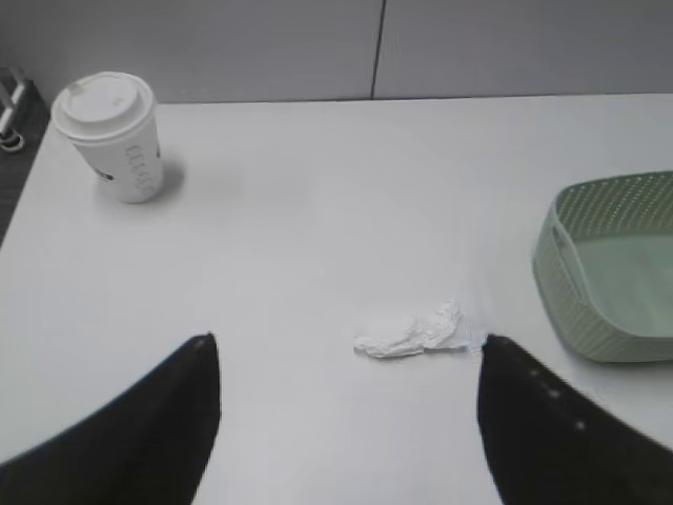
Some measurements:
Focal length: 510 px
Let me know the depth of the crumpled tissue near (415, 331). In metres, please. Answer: Its depth is about 0.464 m.
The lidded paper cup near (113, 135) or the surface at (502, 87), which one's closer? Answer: The nearer one is the lidded paper cup near (113, 135).
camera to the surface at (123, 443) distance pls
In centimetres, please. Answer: It's roughly 7.6 cm from the lens.
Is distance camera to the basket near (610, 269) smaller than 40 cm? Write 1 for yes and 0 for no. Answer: 0
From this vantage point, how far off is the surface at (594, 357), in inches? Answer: It's about 17.5 in away.
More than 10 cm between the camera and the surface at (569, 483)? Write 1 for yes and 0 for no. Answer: 0
